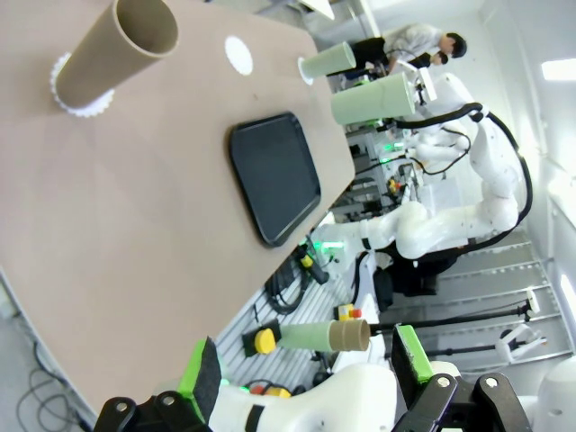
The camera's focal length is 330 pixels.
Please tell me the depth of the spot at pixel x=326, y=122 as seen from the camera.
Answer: Somewhere near 1.079 metres.
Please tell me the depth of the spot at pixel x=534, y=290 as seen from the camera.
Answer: Somewhere near 3.298 metres.
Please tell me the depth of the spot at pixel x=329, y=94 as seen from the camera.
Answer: Somewhere near 1.164 metres.
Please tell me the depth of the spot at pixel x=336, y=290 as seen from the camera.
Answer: Somewhere near 1.288 metres.
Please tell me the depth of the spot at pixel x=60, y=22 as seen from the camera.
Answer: Somewhere near 0.301 metres.
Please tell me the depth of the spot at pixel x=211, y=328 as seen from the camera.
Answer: Somewhere near 0.490 metres.
